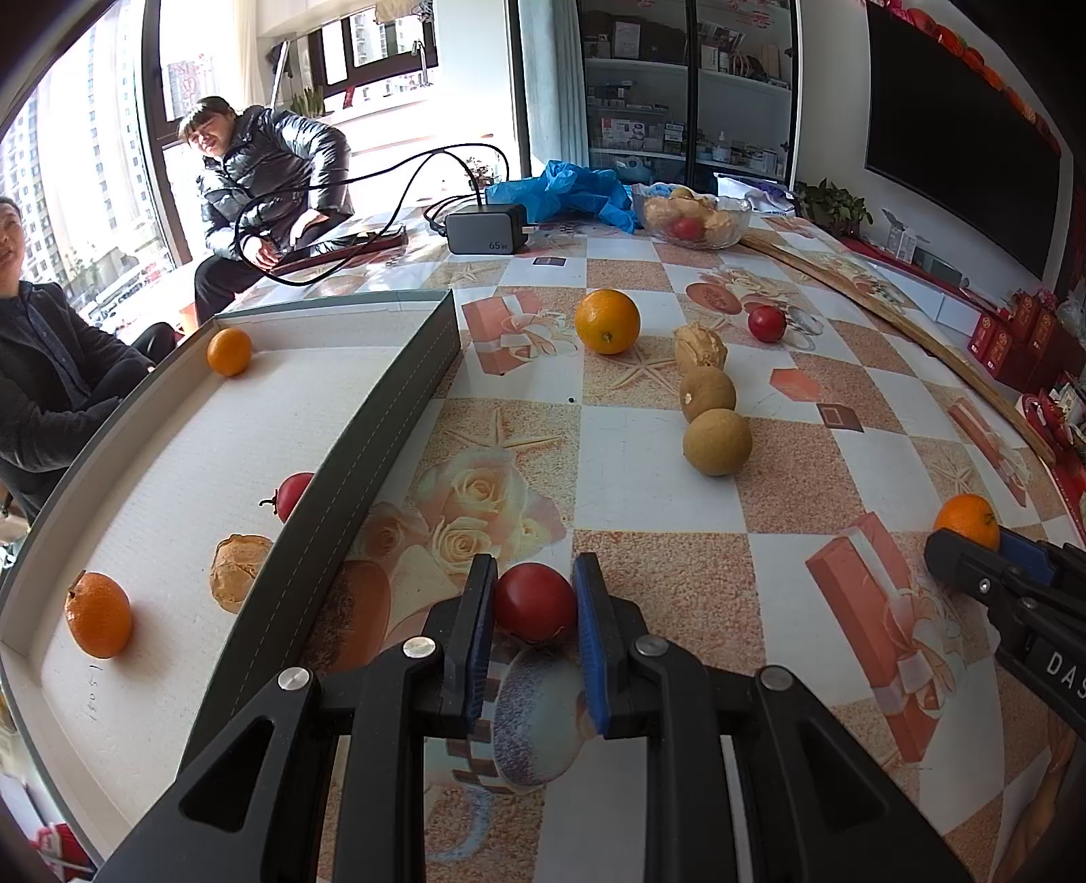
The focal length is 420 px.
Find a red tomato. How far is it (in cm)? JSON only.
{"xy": [534, 602], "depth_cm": 10.6}
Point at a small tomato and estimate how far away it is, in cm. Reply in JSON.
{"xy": [767, 322], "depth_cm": 21.2}
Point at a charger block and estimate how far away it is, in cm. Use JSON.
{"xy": [484, 232], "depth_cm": 32.3}
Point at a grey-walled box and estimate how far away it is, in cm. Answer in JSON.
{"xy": [408, 395], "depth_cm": 16.8}
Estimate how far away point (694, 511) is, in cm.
14.4
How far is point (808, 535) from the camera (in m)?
0.13
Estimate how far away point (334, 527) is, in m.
0.13
